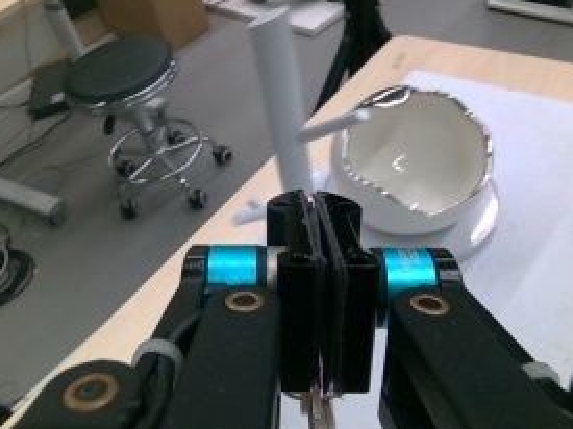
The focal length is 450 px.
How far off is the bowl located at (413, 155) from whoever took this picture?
Around 43.9cm
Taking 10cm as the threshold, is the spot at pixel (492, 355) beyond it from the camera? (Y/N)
N
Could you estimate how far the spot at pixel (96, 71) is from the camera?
Around 117.7cm
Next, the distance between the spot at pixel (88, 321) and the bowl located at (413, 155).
Around 106.9cm
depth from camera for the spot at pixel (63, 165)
Around 168.1cm
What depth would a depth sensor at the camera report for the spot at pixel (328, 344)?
Around 8.6cm
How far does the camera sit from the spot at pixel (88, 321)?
Around 120.5cm
